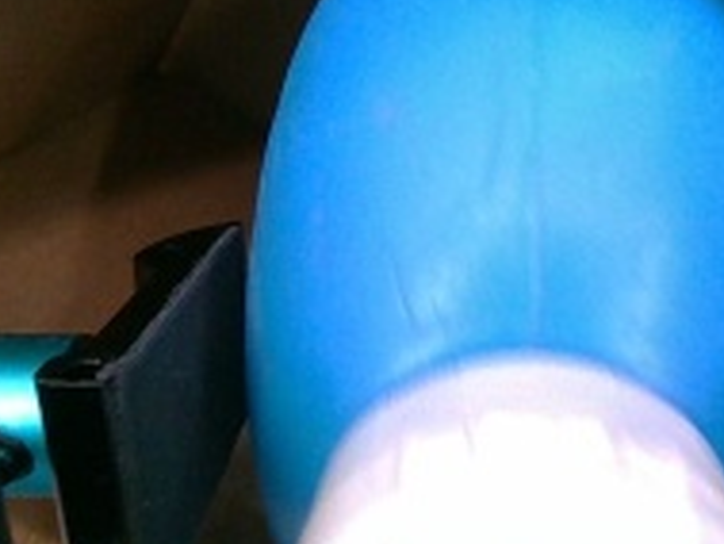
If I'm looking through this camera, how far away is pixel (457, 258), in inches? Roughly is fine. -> Looks like 3 inches.
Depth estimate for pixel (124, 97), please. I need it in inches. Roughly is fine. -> 8 inches or so.
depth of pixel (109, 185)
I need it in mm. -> About 170 millimeters from the camera.
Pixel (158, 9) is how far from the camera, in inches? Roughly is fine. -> It's roughly 8 inches from the lens.
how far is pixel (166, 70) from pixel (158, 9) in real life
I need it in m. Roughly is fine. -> About 0.03 meters.
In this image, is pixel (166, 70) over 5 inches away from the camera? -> Yes
